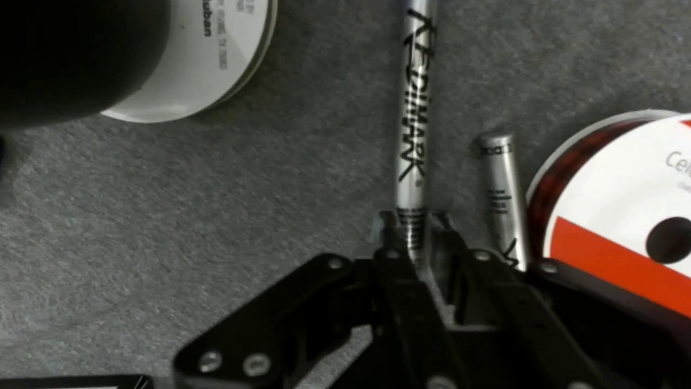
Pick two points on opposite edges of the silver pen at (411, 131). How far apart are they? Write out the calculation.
True span ~ 1.2 cm
Opposite edges: (399, 131), (427, 132)
Span in the image = sqrt((427 - 399)**2 + (132 - 131)**2) = 28 px
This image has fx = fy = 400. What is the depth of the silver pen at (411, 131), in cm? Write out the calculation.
Depth = focal length * true span / span in the image = 400 * 1.2 / 28 = 17.1 cm
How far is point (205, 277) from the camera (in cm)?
19.8
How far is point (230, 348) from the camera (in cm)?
8.6
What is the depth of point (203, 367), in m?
0.081
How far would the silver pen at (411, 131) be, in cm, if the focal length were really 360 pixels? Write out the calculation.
Depth = focal length * true span / span in the image = 360 * 1.2 / 28 = 15.4 cm
